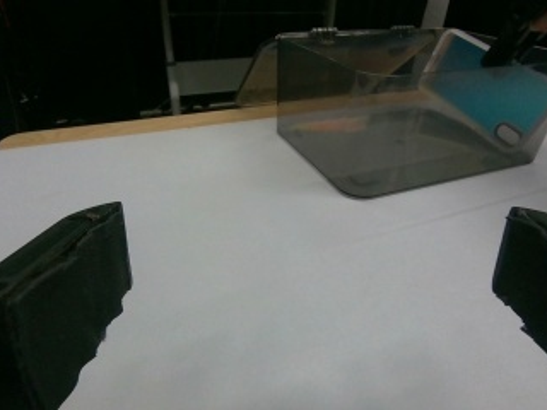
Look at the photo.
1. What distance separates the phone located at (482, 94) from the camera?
The phone located at (482, 94) sits about 11.2 inches away.
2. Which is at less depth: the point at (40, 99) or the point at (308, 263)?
The point at (308, 263) is the nearer one.
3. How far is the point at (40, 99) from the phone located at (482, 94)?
Best guess: 68.8 inches.
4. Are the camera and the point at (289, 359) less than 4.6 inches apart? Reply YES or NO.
NO.
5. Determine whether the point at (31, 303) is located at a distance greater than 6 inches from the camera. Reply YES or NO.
NO.
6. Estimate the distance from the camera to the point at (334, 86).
That's 11.1 inches.
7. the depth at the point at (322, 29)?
Roughly 15.3 inches from the viewpoint.
